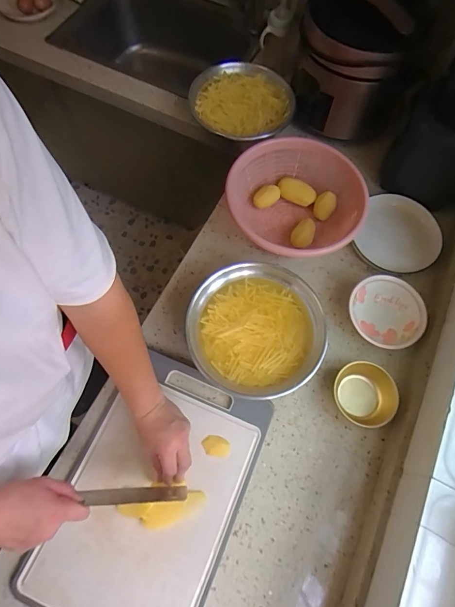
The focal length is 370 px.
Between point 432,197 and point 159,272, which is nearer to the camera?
point 432,197

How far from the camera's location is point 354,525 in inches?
25.01

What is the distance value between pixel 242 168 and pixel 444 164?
0.440 meters

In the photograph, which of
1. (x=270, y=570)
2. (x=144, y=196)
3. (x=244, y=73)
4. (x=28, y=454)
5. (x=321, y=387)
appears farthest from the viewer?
(x=144, y=196)

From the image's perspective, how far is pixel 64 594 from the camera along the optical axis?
1.946ft

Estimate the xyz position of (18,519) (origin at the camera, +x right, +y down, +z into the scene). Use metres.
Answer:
(-0.258, 0.266, 0.473)

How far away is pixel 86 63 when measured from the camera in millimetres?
984

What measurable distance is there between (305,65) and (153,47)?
719 millimetres

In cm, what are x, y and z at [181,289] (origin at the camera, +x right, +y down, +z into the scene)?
(-9.7, -3.1, 78.6)

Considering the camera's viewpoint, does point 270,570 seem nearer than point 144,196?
Yes

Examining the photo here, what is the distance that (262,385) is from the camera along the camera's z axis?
2.187 ft

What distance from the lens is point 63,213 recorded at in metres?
0.338

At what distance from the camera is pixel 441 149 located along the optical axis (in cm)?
76.3

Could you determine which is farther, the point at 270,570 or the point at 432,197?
the point at 432,197

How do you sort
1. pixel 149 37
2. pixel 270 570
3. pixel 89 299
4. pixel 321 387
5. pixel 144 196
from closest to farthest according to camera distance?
pixel 89 299 → pixel 270 570 → pixel 321 387 → pixel 149 37 → pixel 144 196

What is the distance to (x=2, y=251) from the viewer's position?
29.3 centimetres

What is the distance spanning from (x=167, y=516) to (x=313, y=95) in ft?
2.983

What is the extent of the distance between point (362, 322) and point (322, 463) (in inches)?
11.21

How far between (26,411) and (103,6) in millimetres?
1216

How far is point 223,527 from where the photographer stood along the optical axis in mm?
624

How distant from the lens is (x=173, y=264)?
5.256 feet

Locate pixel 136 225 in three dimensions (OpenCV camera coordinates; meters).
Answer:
(-0.413, -0.355, 1.676)

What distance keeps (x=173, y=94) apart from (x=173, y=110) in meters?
0.048
